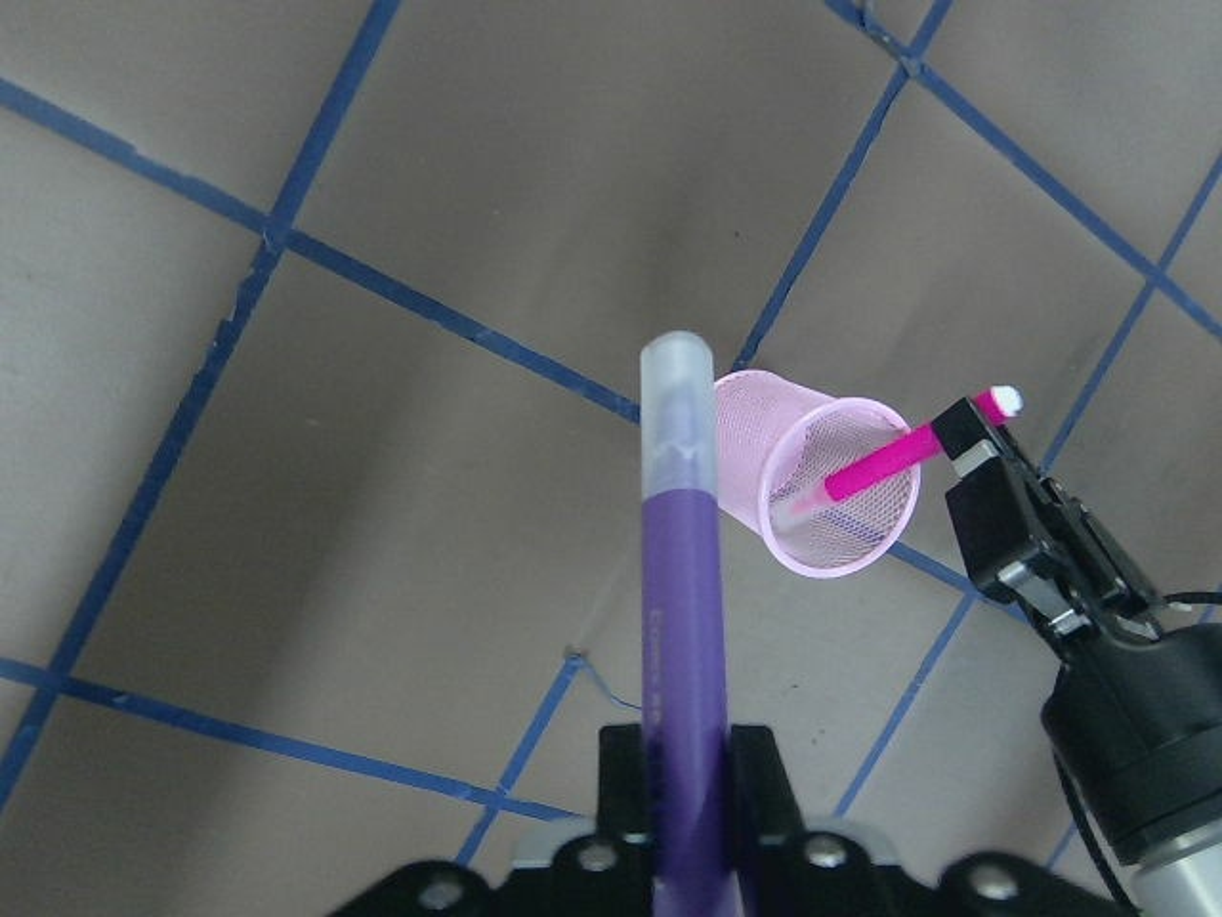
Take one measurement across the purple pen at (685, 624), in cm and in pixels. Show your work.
Real size ≈ 1.5 cm
Endpoints: (643, 626), (723, 623)
Apparent size = √((723 - 643)² + (626 - 623)²) = 80 px
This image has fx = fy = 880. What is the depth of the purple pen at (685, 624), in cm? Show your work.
Depth = focal length · real size / apparent size = 880 · 1.5 / 80 = 16.5 cm
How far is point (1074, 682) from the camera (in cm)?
31.2
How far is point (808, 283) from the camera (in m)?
0.502
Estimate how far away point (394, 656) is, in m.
0.483
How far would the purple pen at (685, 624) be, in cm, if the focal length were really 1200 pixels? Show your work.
Depth = focal length · real size / apparent size = 1200 · 1.5 / 80 = 22.5 cm
